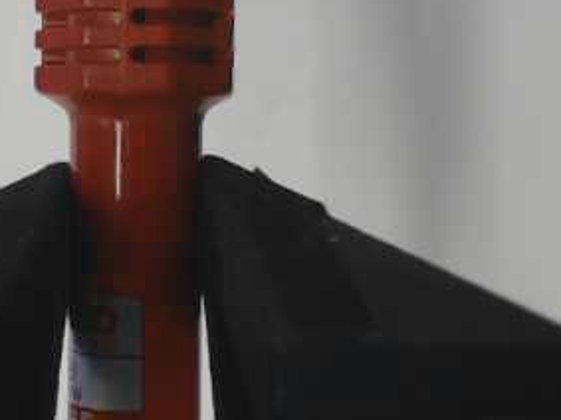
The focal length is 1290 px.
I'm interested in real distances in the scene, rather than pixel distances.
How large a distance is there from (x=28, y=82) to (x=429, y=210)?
91mm

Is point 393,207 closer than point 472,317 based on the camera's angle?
No

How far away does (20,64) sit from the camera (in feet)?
0.832

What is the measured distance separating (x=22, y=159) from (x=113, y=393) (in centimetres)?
11.6

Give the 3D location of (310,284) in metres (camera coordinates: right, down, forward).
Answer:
(0.002, 0.006, 0.104)

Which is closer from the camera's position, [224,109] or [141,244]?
[141,244]

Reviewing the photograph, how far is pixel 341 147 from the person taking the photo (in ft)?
0.902

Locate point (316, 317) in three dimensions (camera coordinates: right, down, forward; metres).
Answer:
(0.003, 0.008, 0.095)

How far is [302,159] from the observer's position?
0.274 m

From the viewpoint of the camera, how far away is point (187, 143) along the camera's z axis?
15.4 centimetres

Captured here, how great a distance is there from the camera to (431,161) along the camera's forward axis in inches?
11.05

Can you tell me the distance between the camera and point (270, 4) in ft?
0.857

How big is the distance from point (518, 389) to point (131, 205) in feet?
0.248

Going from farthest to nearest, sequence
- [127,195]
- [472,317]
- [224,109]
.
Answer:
1. [224,109]
2. [127,195]
3. [472,317]

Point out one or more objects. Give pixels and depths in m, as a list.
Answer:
- soldering iron (133, 133): 0.151 m

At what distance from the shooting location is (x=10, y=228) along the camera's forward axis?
0.393 ft

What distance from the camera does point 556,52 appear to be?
27.8 cm
